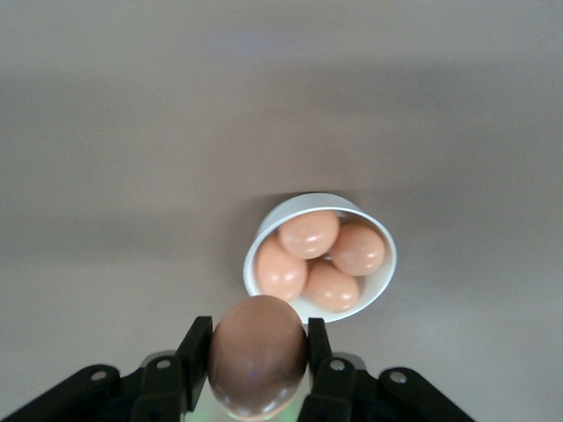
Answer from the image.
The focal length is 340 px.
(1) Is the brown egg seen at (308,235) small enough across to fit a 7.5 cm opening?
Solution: yes
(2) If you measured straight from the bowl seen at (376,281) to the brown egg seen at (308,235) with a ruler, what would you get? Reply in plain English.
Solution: About 8.1 cm.
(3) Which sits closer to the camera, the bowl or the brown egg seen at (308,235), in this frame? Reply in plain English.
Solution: the brown egg
